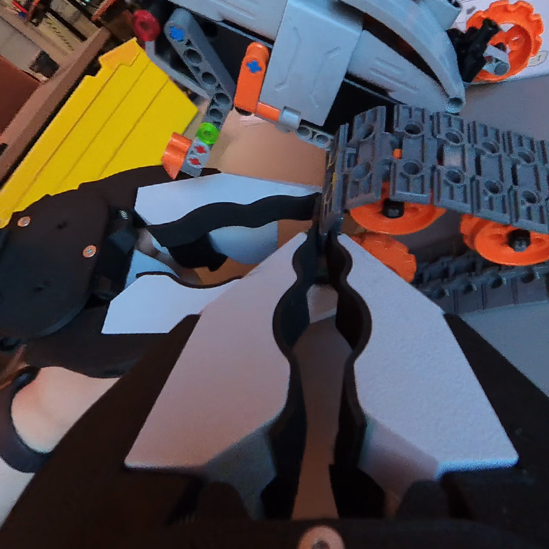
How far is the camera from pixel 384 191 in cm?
11.5

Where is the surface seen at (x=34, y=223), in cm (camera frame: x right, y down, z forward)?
(-10.5, -2.4, 19.8)

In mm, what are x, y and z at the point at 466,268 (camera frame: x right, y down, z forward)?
(81, -3, 158)

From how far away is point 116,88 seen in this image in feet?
1.597

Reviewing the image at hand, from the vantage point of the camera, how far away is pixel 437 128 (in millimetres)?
116

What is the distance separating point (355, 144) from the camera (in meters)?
0.123

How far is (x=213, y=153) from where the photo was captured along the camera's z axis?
44.1cm

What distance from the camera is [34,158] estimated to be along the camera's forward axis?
0.648m

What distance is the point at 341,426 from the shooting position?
17.5 centimetres

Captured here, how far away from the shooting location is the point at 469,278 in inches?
5.99

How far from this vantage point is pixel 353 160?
0.403 feet

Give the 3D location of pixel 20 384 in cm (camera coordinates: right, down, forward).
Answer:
(-14.7, 6.4, 26.6)
